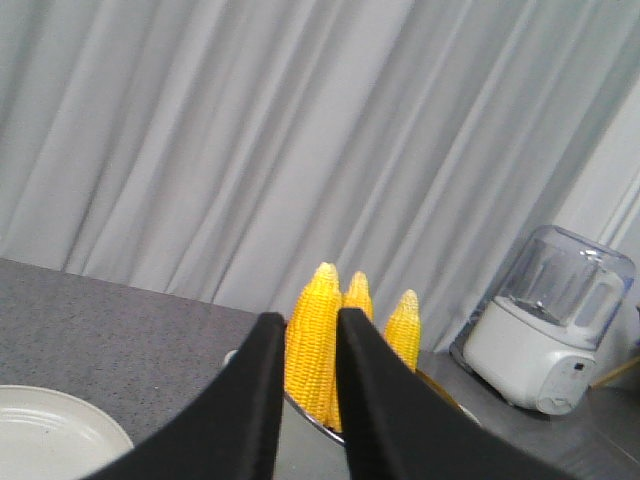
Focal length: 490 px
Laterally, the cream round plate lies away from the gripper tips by 224 mm left.
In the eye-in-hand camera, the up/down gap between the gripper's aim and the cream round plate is 277 mm down.
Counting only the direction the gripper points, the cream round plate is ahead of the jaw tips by 250 mm.
